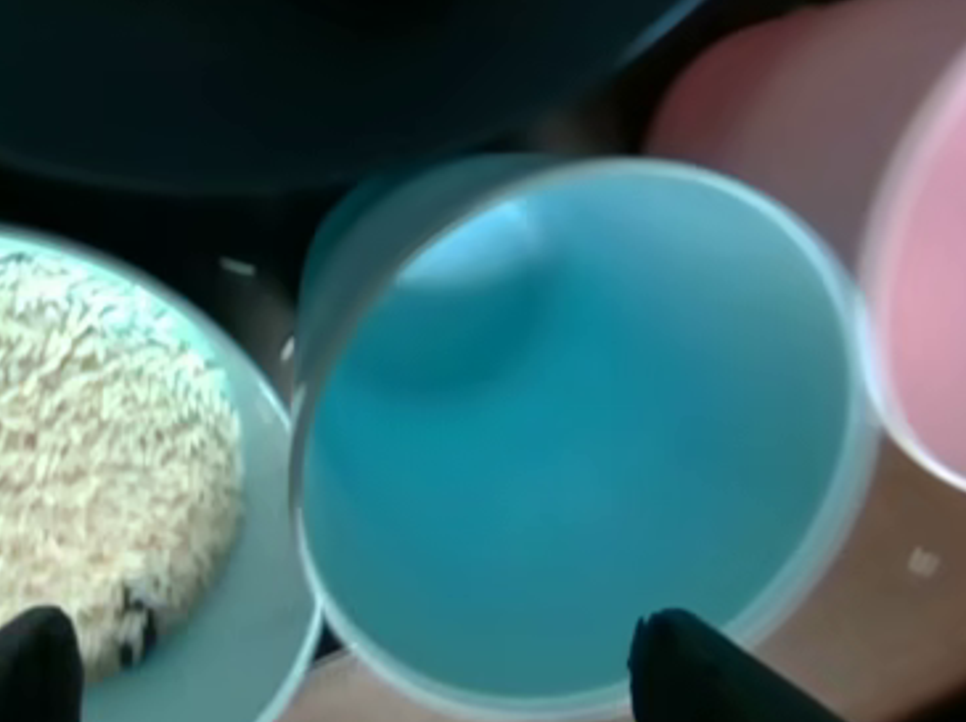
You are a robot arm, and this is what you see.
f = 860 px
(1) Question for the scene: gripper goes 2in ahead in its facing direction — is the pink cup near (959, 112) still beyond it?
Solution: No.
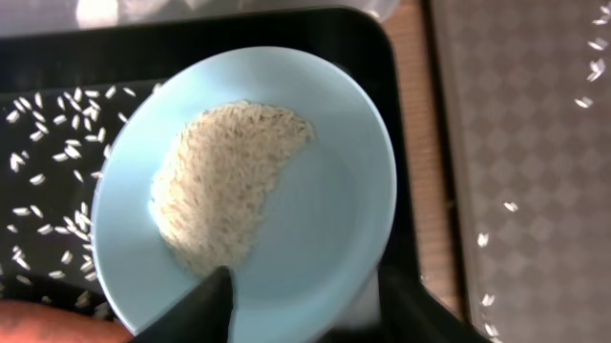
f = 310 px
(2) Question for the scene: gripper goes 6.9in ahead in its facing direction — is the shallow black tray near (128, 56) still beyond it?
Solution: No.
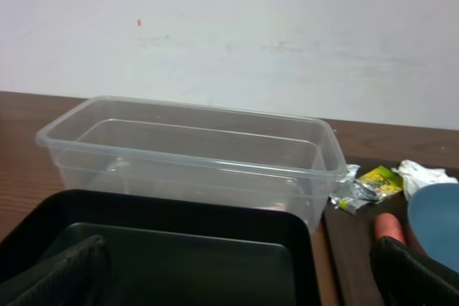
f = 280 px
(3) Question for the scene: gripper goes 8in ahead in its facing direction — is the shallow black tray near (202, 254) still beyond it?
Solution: No.
